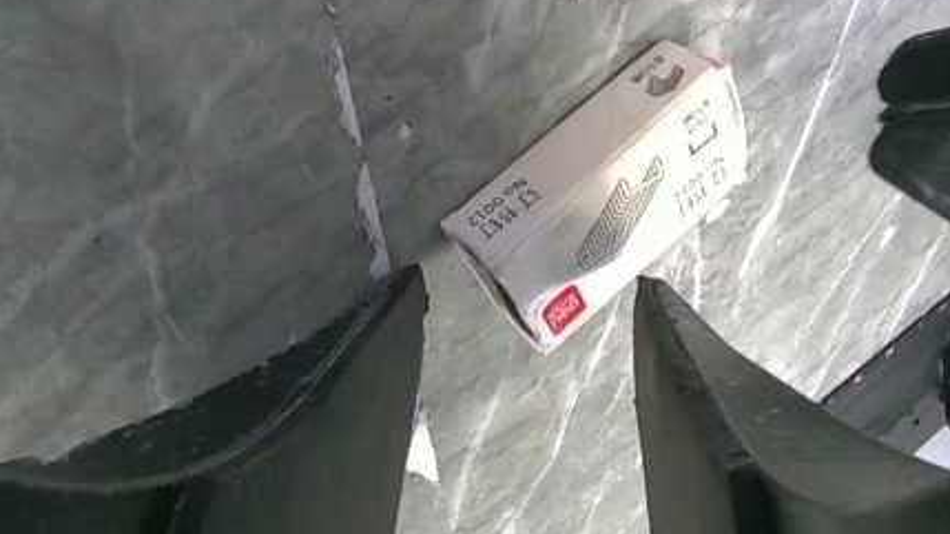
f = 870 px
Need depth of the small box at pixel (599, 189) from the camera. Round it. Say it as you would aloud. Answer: six inches
